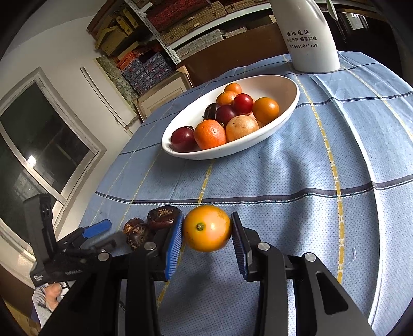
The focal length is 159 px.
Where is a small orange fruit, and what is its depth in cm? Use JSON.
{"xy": [207, 228], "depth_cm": 9.7}
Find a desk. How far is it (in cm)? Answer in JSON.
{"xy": [297, 165], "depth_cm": 15.1}
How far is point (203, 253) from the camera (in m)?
0.143
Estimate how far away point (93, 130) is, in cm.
107.5
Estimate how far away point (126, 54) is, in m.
1.072
